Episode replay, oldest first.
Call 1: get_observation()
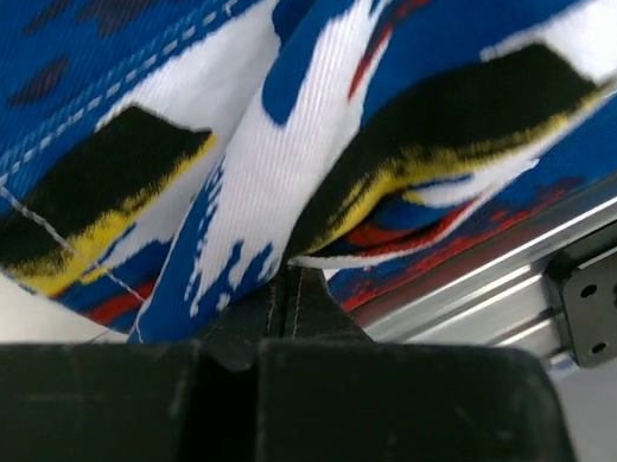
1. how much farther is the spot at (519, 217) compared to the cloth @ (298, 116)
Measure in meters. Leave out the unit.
0.052
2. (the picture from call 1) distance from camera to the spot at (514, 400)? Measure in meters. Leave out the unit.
0.032
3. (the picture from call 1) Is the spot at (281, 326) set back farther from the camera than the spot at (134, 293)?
no
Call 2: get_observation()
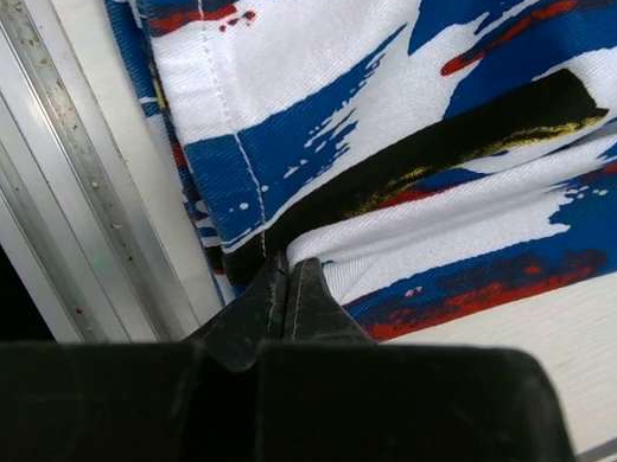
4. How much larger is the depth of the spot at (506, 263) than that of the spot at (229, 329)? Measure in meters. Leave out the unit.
0.082
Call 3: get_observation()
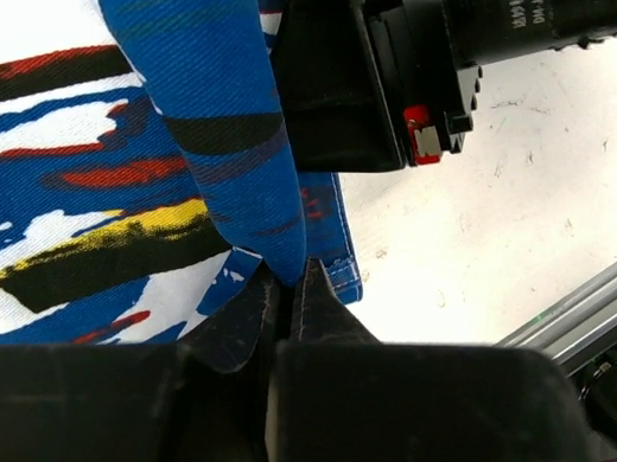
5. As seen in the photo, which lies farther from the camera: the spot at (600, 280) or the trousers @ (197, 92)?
spot at (600, 280)
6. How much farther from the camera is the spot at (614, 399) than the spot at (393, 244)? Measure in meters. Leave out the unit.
0.052
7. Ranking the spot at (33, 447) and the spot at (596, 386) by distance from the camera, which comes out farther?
spot at (596, 386)
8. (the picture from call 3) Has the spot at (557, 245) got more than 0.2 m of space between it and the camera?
yes
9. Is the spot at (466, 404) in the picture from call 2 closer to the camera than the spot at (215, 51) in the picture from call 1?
yes
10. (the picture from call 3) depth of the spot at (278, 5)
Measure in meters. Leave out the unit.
0.162
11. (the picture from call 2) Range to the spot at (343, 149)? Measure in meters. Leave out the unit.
0.151
